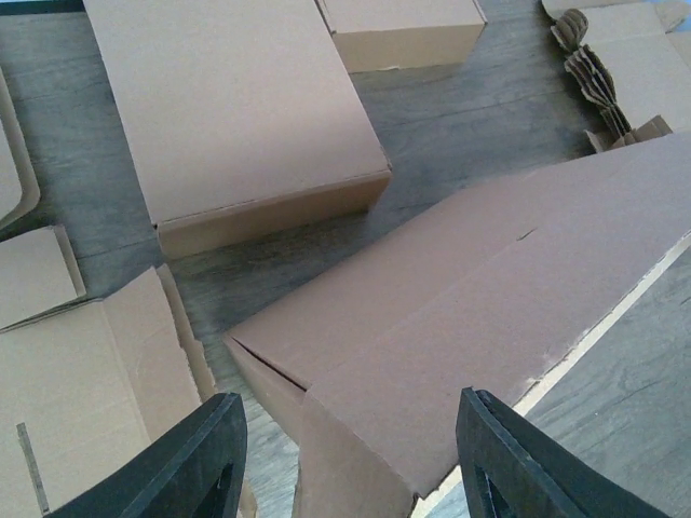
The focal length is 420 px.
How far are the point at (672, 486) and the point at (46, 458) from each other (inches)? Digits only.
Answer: 20.1
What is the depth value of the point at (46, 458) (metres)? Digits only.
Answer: 0.264
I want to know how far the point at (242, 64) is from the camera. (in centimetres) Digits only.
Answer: 33.1
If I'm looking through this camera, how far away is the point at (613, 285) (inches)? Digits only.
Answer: 6.2
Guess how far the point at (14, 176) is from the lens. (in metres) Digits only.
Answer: 0.284
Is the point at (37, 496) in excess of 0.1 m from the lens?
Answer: Yep.
